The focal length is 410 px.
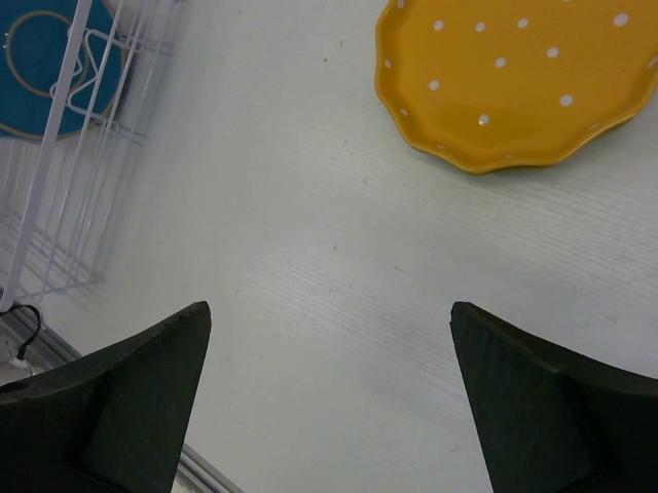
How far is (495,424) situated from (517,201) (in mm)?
220

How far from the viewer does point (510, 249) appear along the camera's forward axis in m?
0.295

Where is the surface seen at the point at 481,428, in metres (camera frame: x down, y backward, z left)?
(0.054, -0.121, -0.044)

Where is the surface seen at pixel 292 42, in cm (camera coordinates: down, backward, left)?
(-19.9, -38.7, 4.0)

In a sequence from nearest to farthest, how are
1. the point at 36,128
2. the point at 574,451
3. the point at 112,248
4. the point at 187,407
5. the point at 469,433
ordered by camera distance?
the point at 574,451
the point at 187,407
the point at 469,433
the point at 36,128
the point at 112,248

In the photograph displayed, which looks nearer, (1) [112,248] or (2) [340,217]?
(2) [340,217]

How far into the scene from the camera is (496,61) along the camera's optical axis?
0.278 metres

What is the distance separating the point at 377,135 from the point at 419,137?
5.9 centimetres

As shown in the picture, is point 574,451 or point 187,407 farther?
point 187,407

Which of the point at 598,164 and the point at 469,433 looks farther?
the point at 469,433

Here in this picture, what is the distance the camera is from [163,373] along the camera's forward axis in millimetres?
109

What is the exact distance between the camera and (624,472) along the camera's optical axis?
6.3 centimetres

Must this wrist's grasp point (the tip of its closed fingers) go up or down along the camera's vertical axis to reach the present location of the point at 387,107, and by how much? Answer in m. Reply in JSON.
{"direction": "up", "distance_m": 0.130}

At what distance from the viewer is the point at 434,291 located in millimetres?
319

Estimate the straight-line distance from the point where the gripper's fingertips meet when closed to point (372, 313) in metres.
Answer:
0.199

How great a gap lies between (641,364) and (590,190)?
11.7cm

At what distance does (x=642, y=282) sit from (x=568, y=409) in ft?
0.786

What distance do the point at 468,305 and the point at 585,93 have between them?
0.649 ft

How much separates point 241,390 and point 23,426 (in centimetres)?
36.5

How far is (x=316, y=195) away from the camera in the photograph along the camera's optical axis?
370 millimetres

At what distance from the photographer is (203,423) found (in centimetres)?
42.5

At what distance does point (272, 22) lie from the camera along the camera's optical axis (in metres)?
0.399

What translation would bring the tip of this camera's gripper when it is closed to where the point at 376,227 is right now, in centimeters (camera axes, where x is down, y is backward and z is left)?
(-4.2, -19.4, -3.8)

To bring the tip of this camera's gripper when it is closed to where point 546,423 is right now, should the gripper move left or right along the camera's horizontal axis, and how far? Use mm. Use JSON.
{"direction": "right", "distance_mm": 46}

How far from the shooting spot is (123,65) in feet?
1.553

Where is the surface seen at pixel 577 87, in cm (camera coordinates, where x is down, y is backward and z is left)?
(-10.2, -25.2, -15.4)

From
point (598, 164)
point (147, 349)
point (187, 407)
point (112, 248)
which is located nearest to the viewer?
point (147, 349)
